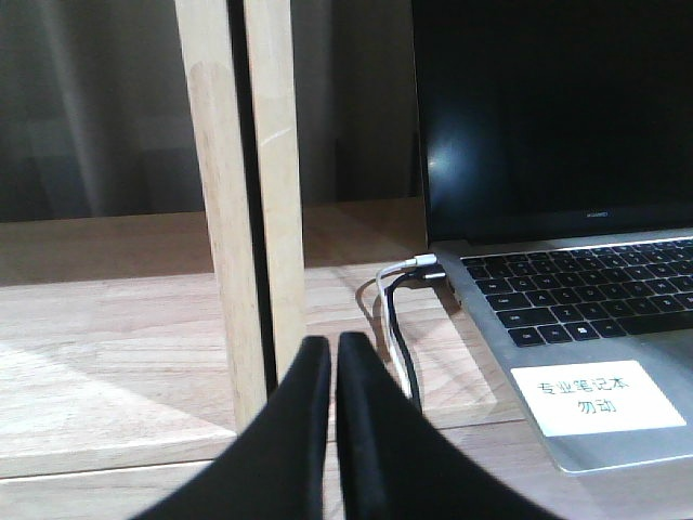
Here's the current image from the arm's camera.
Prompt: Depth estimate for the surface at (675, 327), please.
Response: 351 mm

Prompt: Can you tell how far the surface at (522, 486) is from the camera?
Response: 341 mm

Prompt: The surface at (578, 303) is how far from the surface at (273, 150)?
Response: 262 mm

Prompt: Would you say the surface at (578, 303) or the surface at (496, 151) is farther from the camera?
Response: the surface at (496, 151)

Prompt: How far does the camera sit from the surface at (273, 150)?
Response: 226 mm

